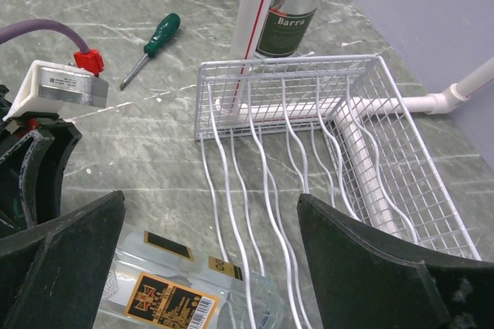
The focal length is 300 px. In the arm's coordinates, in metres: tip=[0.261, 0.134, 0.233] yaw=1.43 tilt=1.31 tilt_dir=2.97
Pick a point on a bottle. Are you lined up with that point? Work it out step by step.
Bottle: at (276, 35)
Where the gripper would land, going straight down: (190, 259)
Offset right in the picture ≈ 0.105 m
Offset up in the picture ≈ 0.298 m
Picture right, in the arm's axes = (cos(yaw), sin(yaw)) = (cos(1.43), sin(1.43)) = (0.140, 0.990)
Picture up, in the arm's axes = (-sin(yaw), cos(yaw)) = (-0.990, 0.140)
Move = offset right × picture right + offset up × picture up = 0.105 × (0.140, 0.990) + 0.298 × (-0.990, 0.140) = (-0.280, 0.146) m
Goal = tip + move = (0.261, 0.134) + (-0.280, 0.146) = (-0.019, 0.280) m
Length of the move = √((-0.280)² + 0.146²) = 0.316 m
Lined up (within 0.02 m)? 0.316 ≥ 0.02, so no
